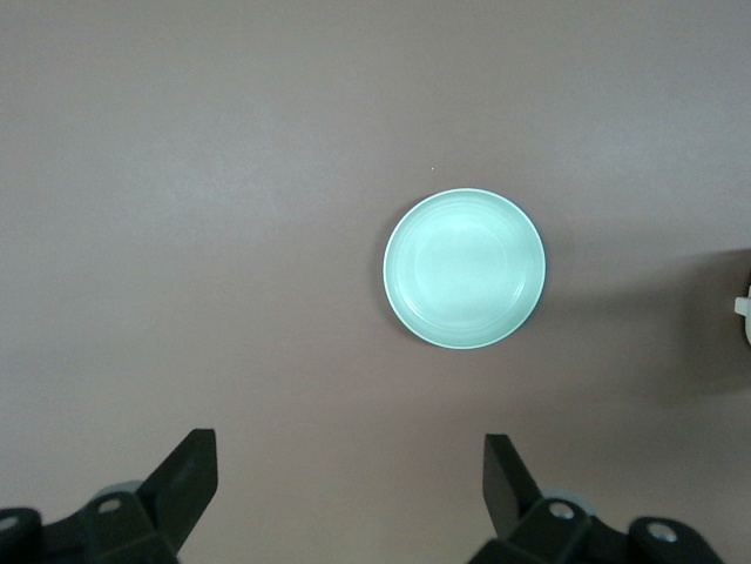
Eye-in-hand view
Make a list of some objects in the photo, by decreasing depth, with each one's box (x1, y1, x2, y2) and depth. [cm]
- white plastic object: [541, 486, 596, 516]; 59.4 cm
- light turquoise plate: [384, 188, 546, 349]; 53.9 cm

